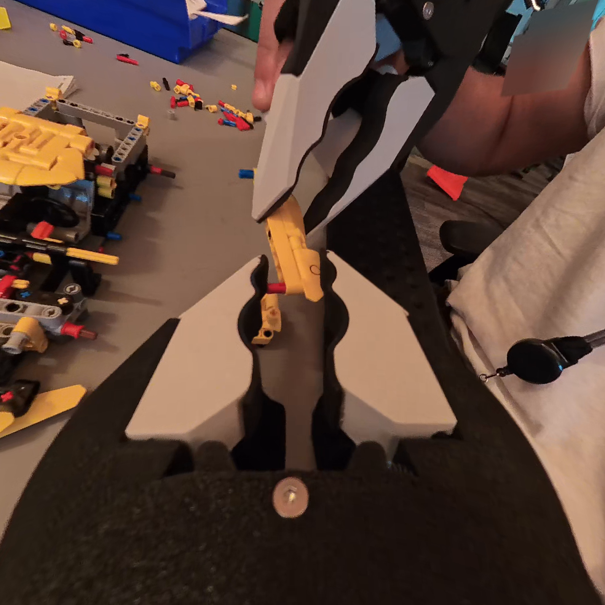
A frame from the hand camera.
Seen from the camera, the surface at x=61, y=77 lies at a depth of 0.301 metres.
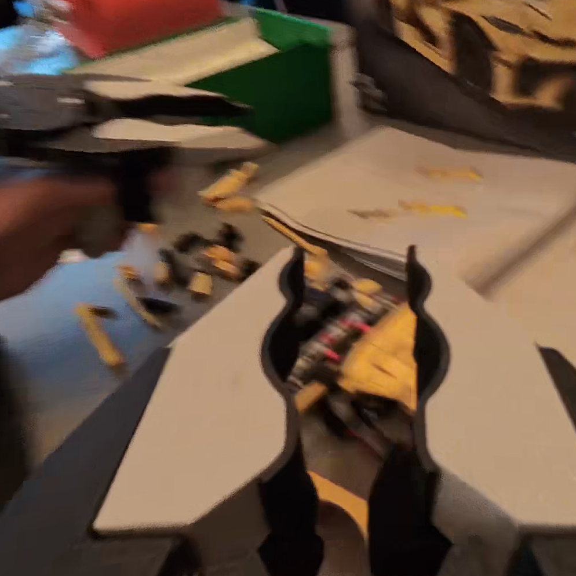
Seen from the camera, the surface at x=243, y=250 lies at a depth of 0.433 metres.
